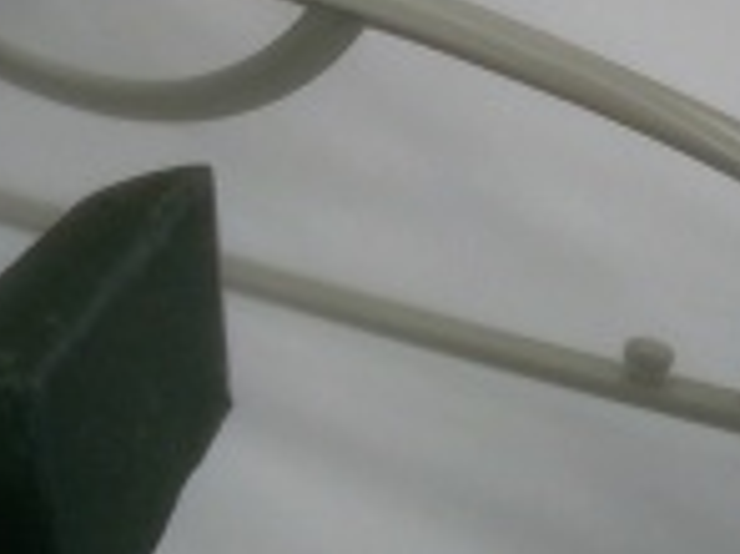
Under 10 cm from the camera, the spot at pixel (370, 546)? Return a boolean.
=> false
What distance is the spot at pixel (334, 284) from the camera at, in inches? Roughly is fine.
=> Roughly 12 in.
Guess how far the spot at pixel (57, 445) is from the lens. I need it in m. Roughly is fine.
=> Somewhere near 0.07 m.
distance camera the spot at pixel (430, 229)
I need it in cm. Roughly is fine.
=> Roughly 31 cm.
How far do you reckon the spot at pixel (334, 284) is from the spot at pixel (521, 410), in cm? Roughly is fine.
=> Looks like 6 cm.
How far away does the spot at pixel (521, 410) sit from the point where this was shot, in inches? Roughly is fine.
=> 11 in, roughly.
